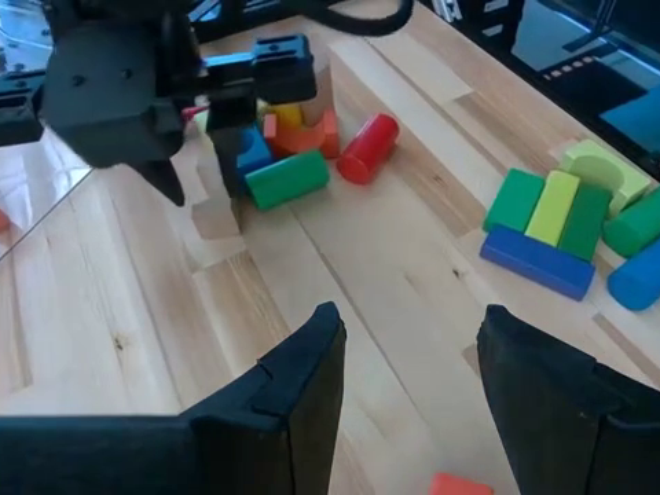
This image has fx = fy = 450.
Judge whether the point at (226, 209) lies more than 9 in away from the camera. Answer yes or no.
yes
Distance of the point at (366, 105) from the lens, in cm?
approx. 42.9 cm
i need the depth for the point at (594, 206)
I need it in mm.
approx. 317 mm
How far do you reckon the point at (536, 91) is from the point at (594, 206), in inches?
approx. 6.4 in
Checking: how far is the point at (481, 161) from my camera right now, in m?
approx. 0.374 m
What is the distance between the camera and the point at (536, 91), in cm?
approx. 42.3 cm
